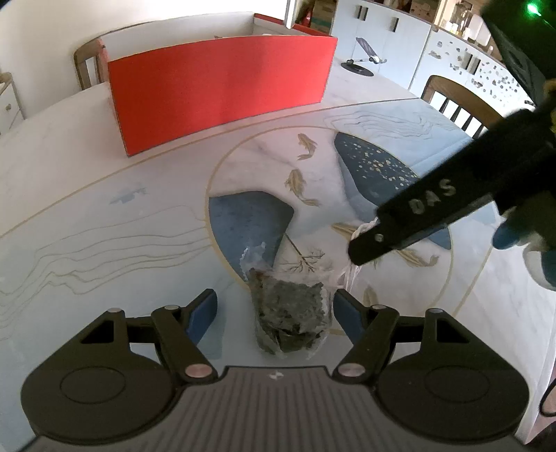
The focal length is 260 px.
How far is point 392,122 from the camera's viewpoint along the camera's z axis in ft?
1.17

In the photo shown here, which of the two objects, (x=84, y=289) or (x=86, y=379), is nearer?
(x=86, y=379)

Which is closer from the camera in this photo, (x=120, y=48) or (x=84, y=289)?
(x=84, y=289)

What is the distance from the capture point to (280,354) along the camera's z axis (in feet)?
0.46

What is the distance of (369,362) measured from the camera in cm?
6.2

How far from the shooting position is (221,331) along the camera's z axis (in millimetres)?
153

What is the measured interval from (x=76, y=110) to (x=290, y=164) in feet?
1.19

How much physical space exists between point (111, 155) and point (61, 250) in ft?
0.40

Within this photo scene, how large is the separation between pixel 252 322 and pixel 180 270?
0.205 feet

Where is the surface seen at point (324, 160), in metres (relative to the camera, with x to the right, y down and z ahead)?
(0.052, -0.075, 0.267)

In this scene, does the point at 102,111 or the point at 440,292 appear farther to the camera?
the point at 102,111

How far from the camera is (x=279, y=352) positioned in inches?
5.48

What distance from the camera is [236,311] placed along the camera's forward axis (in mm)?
163

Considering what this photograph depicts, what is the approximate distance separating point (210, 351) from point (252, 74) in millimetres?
268

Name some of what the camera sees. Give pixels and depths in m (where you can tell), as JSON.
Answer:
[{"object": "large red open box", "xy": [222, 87], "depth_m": 0.241}, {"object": "table", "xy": [87, 209], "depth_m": 0.192}, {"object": "cable", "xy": [349, 278]}, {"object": "phone stand", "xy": [365, 59]}]

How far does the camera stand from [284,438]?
0.126 feet

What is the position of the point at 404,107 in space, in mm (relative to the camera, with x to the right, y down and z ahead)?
(248, -240, 416)

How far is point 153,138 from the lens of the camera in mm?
240
